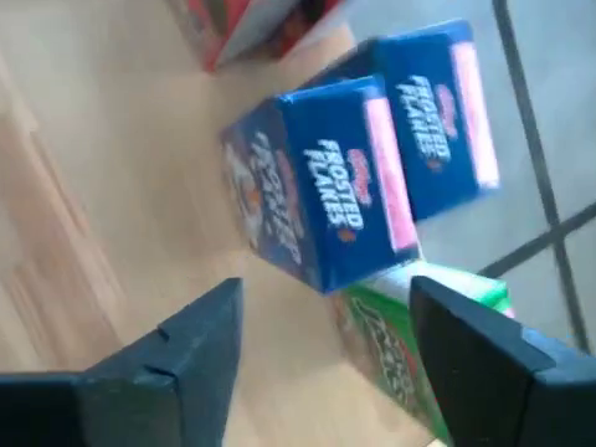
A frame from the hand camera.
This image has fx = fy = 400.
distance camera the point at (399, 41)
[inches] 5.6 inches
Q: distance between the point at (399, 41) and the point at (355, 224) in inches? 2.7 inches
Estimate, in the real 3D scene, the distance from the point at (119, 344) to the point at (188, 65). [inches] 10.4 inches
